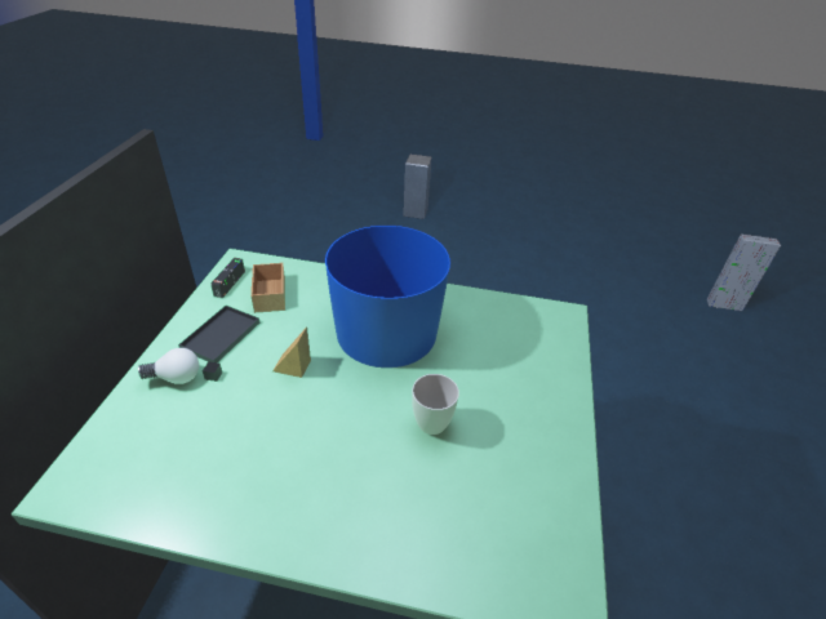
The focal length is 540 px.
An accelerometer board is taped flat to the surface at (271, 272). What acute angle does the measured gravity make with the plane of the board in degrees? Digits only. 1
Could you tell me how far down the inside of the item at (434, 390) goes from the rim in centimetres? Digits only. 7.4
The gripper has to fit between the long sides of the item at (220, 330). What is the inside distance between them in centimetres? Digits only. 7.4
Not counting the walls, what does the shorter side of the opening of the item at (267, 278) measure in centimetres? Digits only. 5.2
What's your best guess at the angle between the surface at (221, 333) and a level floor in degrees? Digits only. 0
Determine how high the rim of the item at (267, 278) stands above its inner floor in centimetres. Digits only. 4.0
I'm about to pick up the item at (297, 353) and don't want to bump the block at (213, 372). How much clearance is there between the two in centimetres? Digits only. 8.1
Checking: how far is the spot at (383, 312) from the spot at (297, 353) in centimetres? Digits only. 15.9
